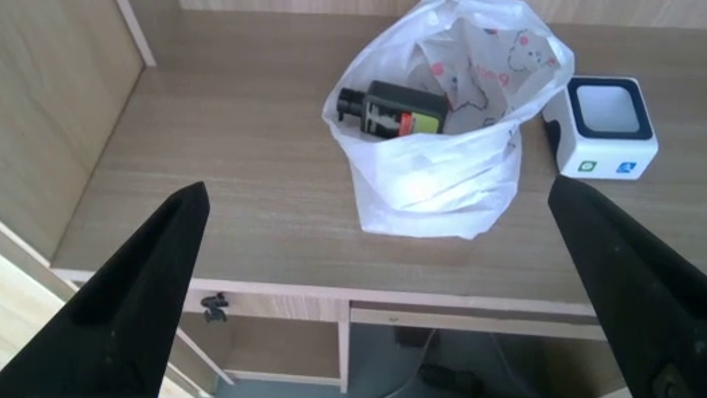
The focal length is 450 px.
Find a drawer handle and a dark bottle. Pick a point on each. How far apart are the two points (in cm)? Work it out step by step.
Drawer handle: pixel (212, 303), depth ≈ 47.9 cm
Dark bottle: pixel (397, 110), depth ≈ 50.1 cm
Difference in the image plane ≈ 29.1 cm
Depth difference = 50.1 - 47.9 = 2.2 cm
Straight-line distance = sqrt(difference in the image plane^2 + depth difference^2) = sqrt(29.1^2 + 2.2^2) = 29.2 cm
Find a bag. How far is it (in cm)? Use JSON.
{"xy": [472, 48], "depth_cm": 57.6}
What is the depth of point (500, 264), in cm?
45.3
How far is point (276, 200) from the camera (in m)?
0.496
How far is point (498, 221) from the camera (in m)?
0.482
